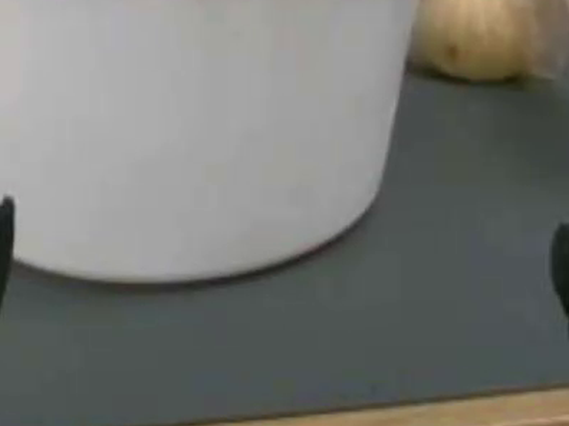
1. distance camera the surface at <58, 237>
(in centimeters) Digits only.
23.0
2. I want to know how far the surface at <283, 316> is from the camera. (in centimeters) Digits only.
23.0
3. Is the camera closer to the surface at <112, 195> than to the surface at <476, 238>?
Yes.
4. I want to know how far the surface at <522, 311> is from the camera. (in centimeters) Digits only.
23.4
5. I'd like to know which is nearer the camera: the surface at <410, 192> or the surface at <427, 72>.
surface at <410, 192>
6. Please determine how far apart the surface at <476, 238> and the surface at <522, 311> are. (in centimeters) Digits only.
4.2
